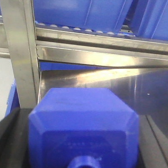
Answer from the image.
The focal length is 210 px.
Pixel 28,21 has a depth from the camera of 45.1 centimeters.
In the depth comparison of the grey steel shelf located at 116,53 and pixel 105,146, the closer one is pixel 105,146.
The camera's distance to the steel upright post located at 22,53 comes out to 49.1 centimeters.
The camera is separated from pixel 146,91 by 51.1 centimeters.
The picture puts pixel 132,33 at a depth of 65.1 centimeters.
